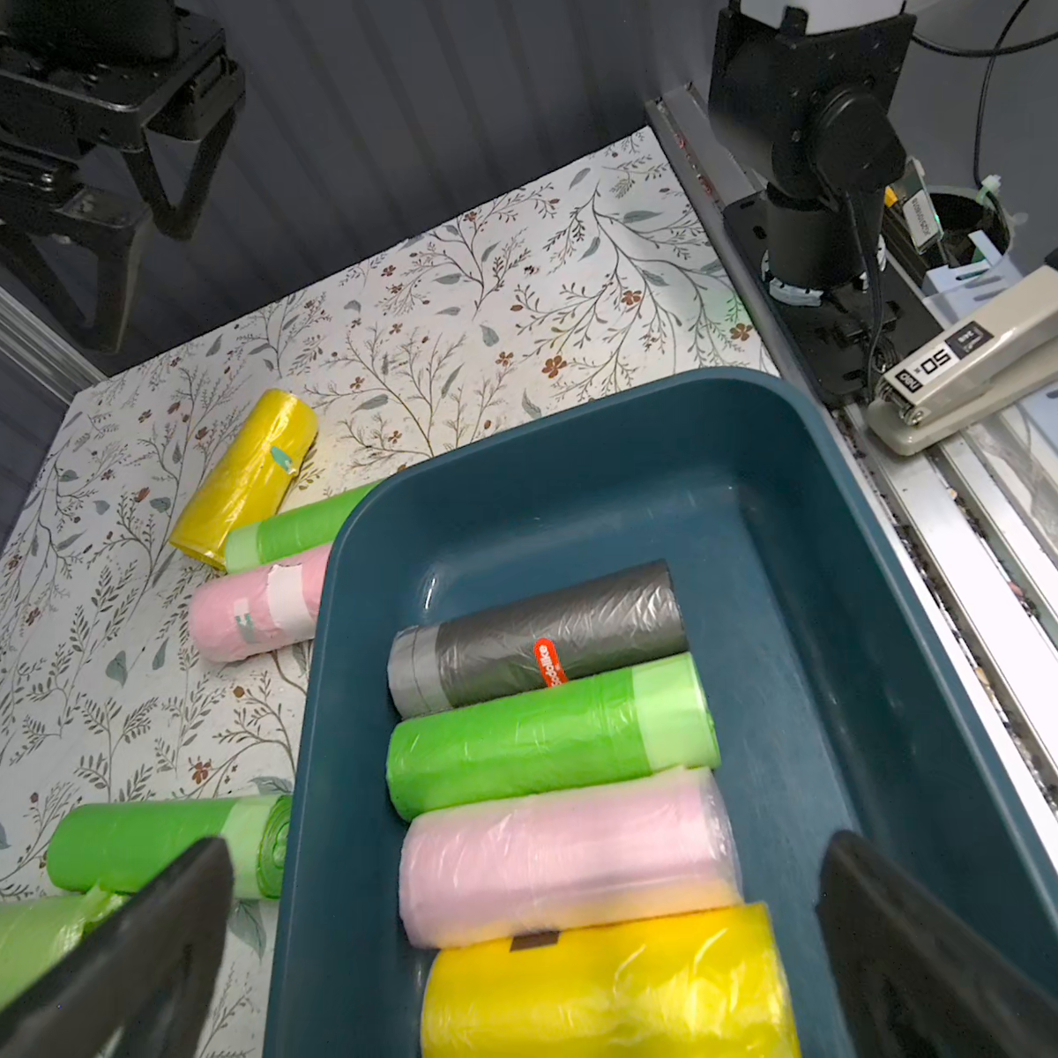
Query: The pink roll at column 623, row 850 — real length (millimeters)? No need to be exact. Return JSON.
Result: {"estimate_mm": 129}
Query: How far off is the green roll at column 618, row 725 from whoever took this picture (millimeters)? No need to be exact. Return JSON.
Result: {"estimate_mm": 243}
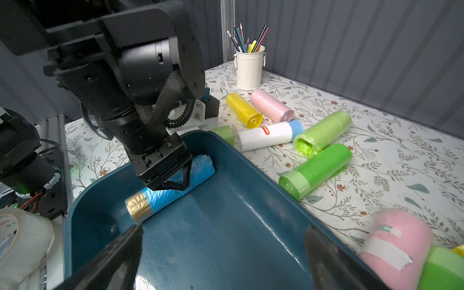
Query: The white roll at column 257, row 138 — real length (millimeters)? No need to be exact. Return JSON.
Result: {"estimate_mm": 150}
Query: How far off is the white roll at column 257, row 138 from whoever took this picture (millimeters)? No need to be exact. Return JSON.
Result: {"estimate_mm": 355}
